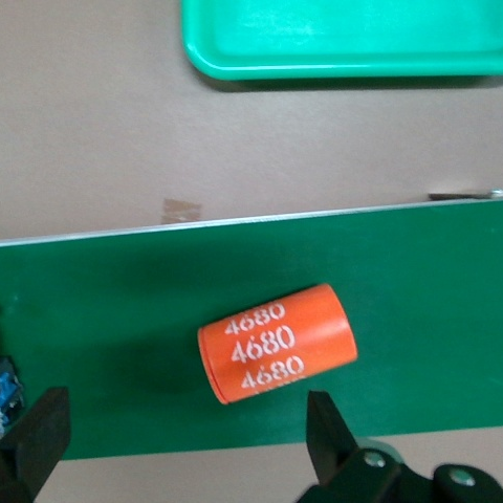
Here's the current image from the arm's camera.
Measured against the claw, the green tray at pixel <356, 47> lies right.
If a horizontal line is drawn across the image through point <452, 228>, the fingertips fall below it.
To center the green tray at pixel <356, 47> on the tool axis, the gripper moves 11.2 cm right and 19.2 cm up.
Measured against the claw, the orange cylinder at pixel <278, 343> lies right.
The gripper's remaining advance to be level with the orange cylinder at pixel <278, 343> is 6.0 cm.
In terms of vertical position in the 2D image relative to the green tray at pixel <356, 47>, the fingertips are further down.
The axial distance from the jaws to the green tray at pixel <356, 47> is 14.8 cm.
